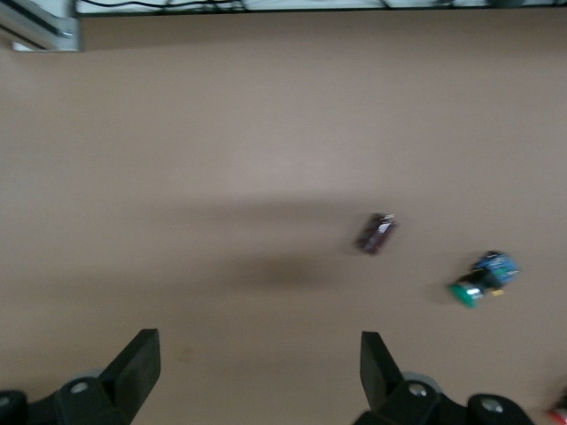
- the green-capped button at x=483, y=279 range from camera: 43.6cm.
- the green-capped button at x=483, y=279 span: 8.4cm.
